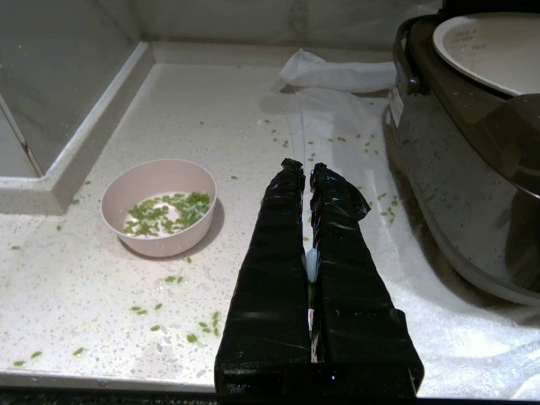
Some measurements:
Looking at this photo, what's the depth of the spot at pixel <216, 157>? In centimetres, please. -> The spot at pixel <216, 157> sits about 51.3 cm away.
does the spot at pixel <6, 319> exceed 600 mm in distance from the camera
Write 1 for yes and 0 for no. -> 0
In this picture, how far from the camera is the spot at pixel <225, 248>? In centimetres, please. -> Depth: 39.6 cm.
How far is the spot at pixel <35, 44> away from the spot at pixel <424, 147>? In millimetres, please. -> Looks like 415 mm.
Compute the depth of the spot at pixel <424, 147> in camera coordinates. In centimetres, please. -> About 36.3 cm from the camera.
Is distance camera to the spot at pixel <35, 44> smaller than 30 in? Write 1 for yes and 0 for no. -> 1
